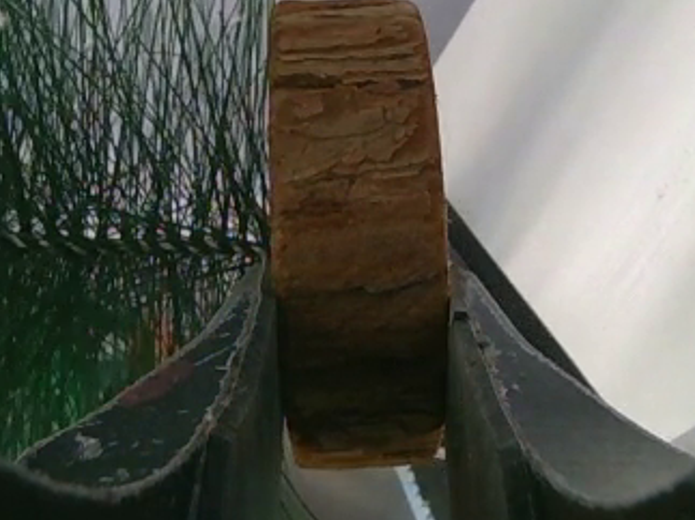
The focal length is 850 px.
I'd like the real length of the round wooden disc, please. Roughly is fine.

8cm.

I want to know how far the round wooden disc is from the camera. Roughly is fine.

12cm.

